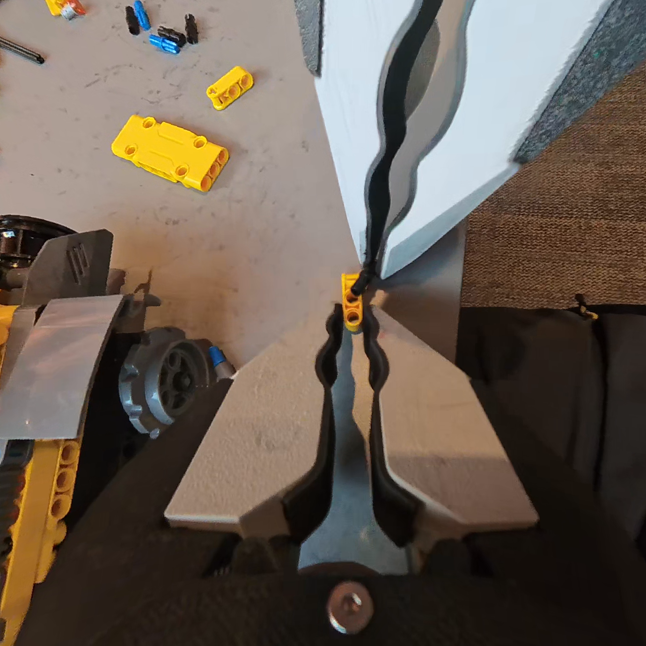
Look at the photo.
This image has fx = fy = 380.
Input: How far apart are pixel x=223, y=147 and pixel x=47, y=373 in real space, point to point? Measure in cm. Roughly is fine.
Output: 14 cm
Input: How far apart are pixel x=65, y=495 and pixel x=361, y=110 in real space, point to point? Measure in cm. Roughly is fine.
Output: 15 cm
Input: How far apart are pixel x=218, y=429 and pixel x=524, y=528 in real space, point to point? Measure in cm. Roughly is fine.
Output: 6 cm
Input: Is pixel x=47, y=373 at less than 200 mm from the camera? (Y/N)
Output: Y
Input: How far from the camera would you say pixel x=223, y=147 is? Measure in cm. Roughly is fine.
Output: 20 cm
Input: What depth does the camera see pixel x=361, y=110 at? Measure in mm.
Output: 108 mm
